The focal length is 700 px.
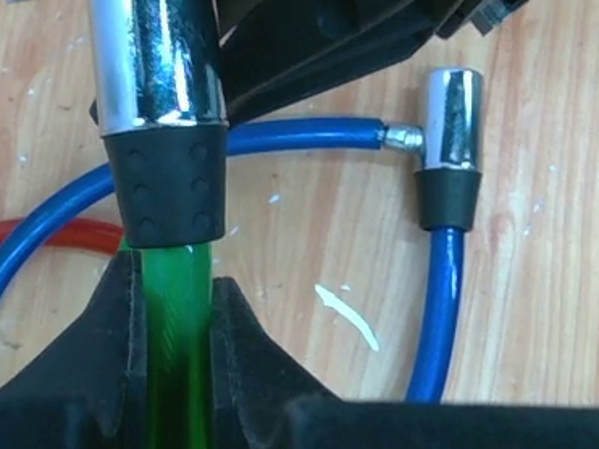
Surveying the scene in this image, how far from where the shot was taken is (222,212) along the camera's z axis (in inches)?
4.61

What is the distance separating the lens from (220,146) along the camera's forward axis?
0.113m

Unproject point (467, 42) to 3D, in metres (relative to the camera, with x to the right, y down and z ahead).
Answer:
(0.067, -0.074, 0.295)

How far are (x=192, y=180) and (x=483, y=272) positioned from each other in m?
0.200

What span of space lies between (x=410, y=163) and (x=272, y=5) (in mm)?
175

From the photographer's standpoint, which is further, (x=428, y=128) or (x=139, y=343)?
(x=428, y=128)

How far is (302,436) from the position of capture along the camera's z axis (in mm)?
36

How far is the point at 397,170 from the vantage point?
290mm

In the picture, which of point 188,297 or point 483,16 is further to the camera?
point 483,16

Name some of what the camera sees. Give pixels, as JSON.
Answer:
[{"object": "green cable", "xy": [175, 435]}]

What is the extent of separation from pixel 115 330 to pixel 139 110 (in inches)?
1.33

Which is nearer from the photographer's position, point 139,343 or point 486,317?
point 139,343

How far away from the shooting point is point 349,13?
116mm

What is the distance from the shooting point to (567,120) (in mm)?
294

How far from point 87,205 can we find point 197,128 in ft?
0.566

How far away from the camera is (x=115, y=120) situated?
0.107 m

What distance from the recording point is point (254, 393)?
0.084 meters

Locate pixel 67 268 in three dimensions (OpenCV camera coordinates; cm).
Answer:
(-9.7, 1.9, 28.0)
